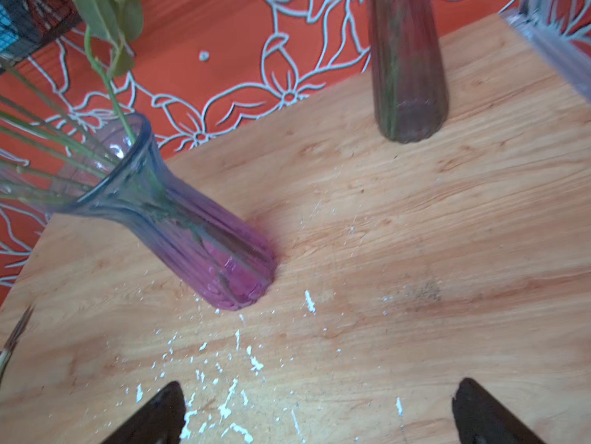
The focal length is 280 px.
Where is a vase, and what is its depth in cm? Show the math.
Location: (410, 92)
Edge pixels: (371, 66), (441, 61)
Span in the image = √((441 - 371)² + (66 - 61)²) = 70 px
Actual span ≈ 8.3 cm
Distance = focal length · actual span / span in the image = 280 · 8.3 / 70 = 33.2 cm
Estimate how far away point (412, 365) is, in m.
0.269
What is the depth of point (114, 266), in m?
0.533
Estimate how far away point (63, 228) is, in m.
0.691
